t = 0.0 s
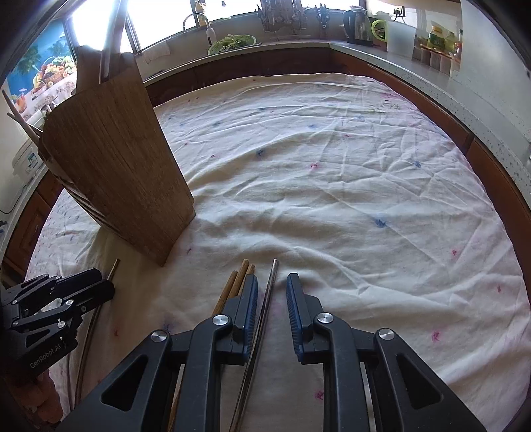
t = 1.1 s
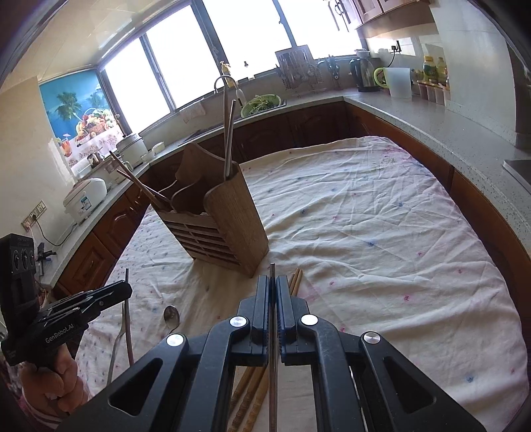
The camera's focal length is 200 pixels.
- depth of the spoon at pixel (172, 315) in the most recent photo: 25.9 centimetres
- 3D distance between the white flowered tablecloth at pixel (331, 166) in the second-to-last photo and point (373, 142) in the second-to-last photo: 7.2 centimetres
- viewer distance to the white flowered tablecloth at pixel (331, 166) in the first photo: 18.0 centimetres
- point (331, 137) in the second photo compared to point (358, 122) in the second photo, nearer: Point (358, 122) in the second photo
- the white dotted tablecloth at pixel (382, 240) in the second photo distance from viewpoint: 25.3 centimetres
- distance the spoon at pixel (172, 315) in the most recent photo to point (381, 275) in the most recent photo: 29.3 centimetres
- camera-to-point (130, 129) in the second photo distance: 176.3 centimetres
